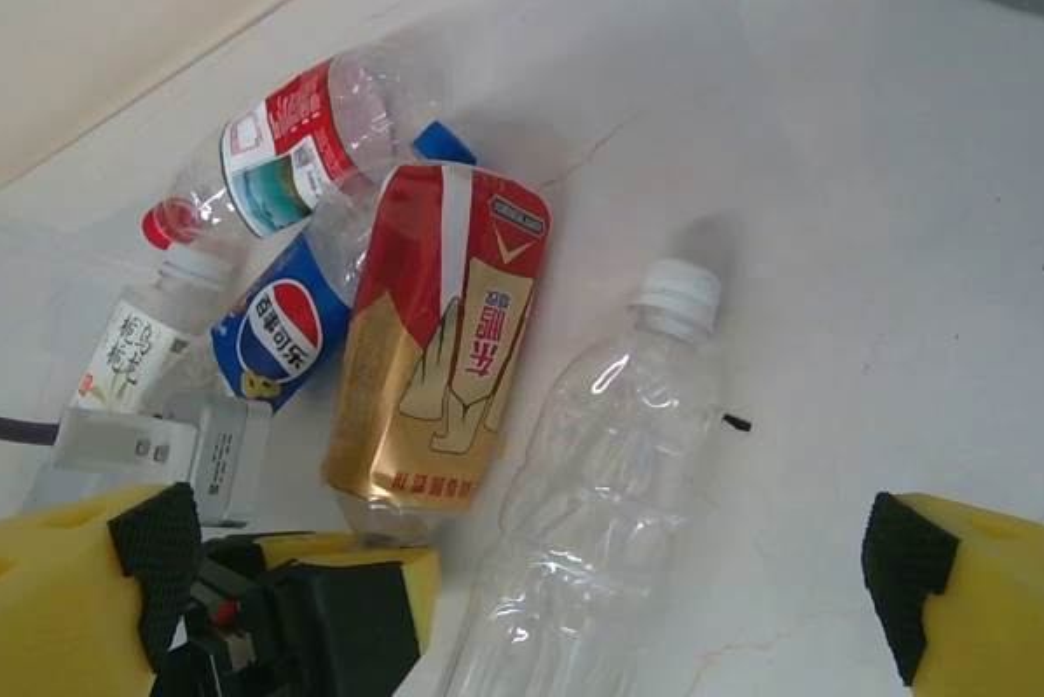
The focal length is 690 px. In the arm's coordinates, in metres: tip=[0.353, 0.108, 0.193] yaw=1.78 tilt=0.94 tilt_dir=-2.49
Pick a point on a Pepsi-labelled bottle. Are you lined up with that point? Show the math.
Pepsi-labelled bottle: pixel (259, 355)
Spot straight below the gripper: (787, 526)
Offset right in the image ≈ -0.234 m
Offset up in the image ≈ 0.079 m
Image right, in the arm's axes = (cos(yaw), sin(yaw)) = (cos(1.78), sin(1.78)) = (-0.208, 0.978)
Image up, in the arm's axes = (-sin(yaw), cos(yaw)) = (-0.978, -0.208)
Move = offset right * image right + offset up * image up = -0.234 * (-0.208, 0.978) + 0.079 * (-0.978, -0.208) = (-0.029, -0.245) m
Target = tip + move = (0.353, 0.108) + (-0.029, -0.245) = (0.324, -0.137) m
Length of the move = sqrt((-0.029)^2 + (-0.245)^2) = 0.247 m
Lined up (within 0.02 m)? 0.247 >= 0.02, so no
